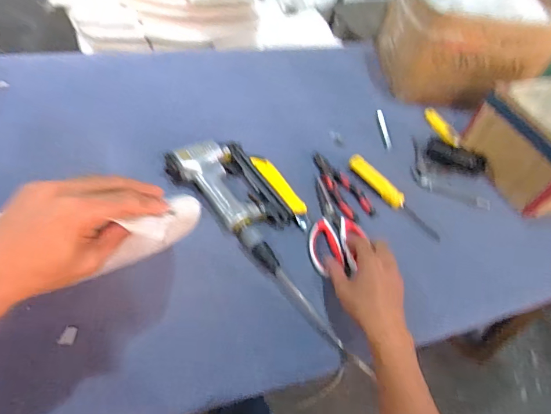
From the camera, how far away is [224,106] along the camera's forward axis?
29.61 inches

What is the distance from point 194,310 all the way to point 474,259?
456 millimetres

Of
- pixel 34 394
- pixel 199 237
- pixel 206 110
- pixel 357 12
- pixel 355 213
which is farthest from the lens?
pixel 357 12

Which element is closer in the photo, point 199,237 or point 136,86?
point 199,237

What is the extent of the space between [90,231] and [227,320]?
0.250 metres

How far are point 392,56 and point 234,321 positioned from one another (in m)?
0.709

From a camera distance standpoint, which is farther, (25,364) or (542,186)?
(542,186)

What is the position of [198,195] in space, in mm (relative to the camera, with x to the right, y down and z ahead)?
(-124, -19, 565)

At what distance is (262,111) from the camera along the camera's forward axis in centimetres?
74.7

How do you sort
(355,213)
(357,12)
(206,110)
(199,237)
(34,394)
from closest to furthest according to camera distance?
(34,394) < (199,237) < (355,213) < (206,110) < (357,12)

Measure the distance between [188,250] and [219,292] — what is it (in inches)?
2.96

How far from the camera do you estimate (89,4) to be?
113.0 centimetres

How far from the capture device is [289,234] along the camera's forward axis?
554 millimetres

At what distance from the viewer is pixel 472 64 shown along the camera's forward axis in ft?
2.482

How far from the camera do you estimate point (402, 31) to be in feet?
2.723

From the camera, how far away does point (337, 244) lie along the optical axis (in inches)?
21.32

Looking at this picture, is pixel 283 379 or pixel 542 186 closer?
pixel 283 379

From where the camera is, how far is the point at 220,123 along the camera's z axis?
730mm

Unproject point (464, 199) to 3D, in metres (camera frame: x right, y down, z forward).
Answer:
(0.348, -0.014, 0.674)

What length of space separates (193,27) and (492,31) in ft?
3.071

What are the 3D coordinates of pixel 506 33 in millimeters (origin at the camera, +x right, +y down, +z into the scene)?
(433, -327, 690)

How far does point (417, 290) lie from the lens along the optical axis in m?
0.585

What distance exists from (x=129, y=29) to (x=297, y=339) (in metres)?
1.194
